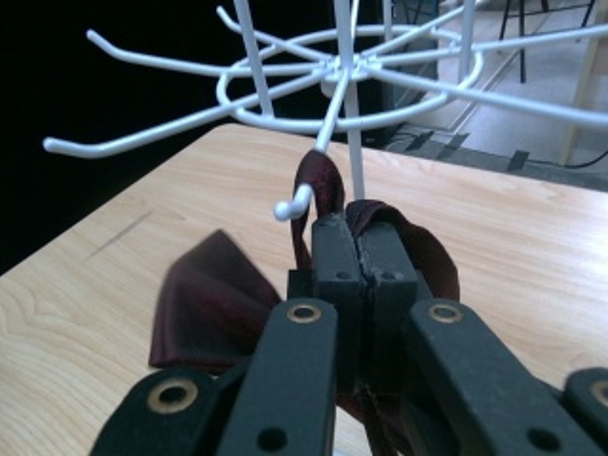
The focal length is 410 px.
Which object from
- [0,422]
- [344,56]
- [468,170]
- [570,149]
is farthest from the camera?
[570,149]

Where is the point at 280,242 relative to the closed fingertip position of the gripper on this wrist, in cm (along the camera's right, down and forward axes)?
(-3.5, 0.7, 28.1)

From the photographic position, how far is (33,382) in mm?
326

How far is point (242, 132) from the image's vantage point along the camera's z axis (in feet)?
1.938

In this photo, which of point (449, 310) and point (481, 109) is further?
point (481, 109)

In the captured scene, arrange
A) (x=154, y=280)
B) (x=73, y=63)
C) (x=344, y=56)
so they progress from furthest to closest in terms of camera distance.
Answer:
(x=73, y=63)
(x=154, y=280)
(x=344, y=56)

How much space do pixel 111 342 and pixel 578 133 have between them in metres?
1.662

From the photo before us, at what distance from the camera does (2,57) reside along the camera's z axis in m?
0.725

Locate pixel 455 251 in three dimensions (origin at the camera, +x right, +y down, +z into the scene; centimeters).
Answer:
(12.7, 2.0, 34.3)

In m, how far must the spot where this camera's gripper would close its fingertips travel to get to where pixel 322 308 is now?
0.042

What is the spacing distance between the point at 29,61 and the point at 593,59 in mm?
1406

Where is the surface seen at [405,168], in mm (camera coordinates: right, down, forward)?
(111, -65, 447)

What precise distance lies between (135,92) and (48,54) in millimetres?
189

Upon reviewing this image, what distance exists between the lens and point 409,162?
1.482 feet

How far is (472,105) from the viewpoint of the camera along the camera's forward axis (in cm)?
186.6

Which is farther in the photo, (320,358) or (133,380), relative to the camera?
(133,380)

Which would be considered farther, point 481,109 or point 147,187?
point 481,109

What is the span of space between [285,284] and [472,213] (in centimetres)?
18.1

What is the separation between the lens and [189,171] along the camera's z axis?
0.531 metres

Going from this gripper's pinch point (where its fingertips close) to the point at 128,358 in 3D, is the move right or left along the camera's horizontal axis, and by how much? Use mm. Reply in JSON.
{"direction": "left", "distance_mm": 150}

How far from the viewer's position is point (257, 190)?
467 millimetres

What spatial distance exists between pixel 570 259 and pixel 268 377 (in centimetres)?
33.4

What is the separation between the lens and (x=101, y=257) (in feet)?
1.414

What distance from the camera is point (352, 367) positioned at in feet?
0.275

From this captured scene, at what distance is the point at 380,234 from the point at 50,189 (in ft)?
2.974

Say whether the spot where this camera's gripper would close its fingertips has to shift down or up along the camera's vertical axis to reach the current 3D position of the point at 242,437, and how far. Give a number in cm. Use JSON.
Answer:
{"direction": "down", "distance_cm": 1.8}

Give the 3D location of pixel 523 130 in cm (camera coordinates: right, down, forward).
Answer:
(89.1, -39.7, 164.3)
